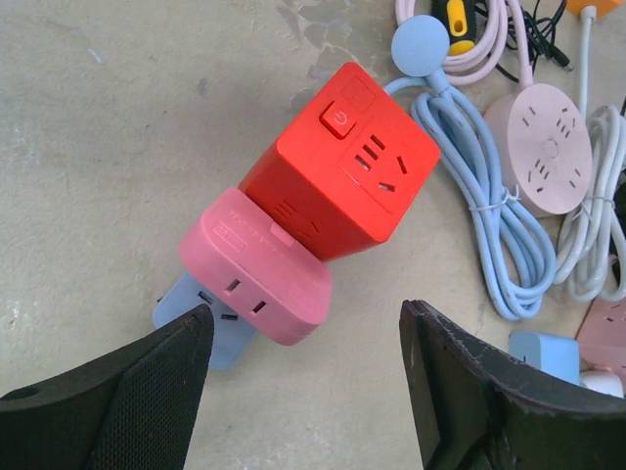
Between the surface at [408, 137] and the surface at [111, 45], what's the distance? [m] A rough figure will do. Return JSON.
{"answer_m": 0.16}
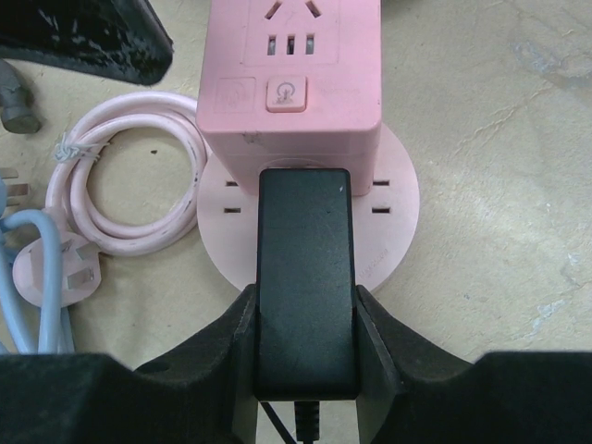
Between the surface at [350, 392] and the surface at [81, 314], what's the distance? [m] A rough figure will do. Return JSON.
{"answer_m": 0.17}
